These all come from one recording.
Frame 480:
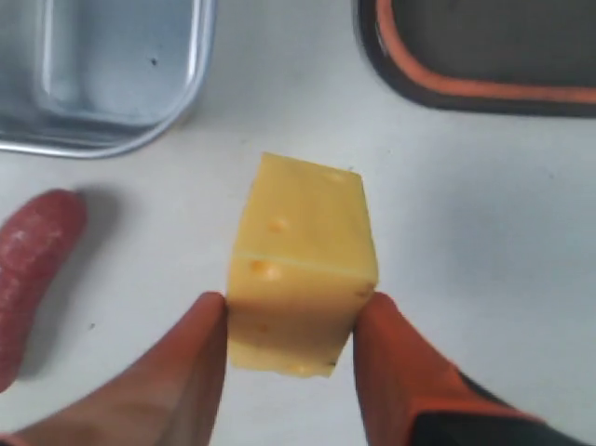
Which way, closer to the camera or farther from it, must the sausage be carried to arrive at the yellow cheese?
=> Closer.
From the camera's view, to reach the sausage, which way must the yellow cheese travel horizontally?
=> Left.
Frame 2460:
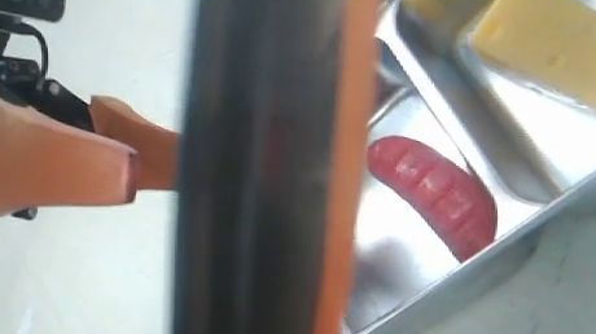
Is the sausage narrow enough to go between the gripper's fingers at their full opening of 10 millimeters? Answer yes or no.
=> No.
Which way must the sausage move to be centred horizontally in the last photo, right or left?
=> Left.
